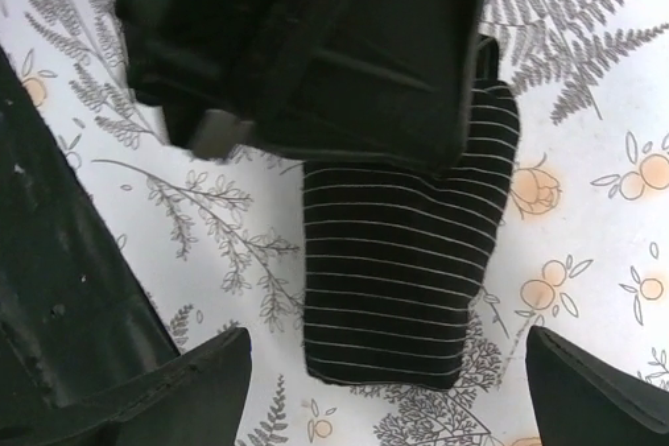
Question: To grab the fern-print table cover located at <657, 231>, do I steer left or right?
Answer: right

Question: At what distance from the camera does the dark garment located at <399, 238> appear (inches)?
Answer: 5.9

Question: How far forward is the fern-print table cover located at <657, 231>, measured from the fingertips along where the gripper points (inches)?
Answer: 2.1

